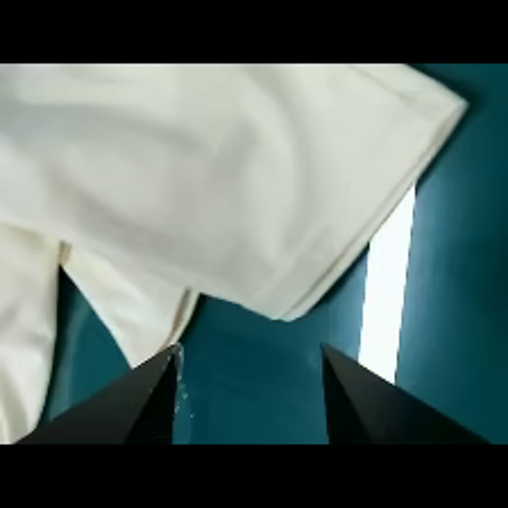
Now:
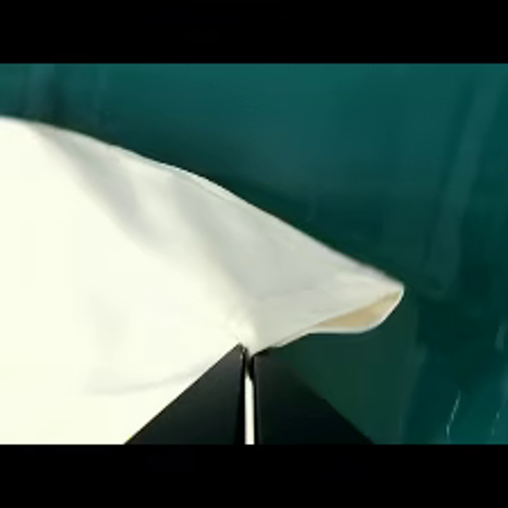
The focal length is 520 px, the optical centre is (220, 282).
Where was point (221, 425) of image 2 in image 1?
on the gripper
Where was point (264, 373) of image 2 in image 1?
on the gripper
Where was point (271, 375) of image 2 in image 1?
on the gripper
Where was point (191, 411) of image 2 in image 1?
on the gripper
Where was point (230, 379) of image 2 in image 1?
on the gripper
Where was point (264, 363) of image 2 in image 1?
on the gripper
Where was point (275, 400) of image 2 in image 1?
on the gripper
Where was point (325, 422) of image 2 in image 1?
on the gripper
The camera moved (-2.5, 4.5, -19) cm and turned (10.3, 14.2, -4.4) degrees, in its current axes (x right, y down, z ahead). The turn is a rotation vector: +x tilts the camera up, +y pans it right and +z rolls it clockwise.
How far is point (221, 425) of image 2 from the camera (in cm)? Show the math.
In image 1: it moves with the camera, so can't triangulate
Estimated depth ≈ 11.3 cm
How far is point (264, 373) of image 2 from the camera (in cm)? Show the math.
In image 1: it moves with the camera, so can't triangulate
Estimated depth ≈ 14.3 cm
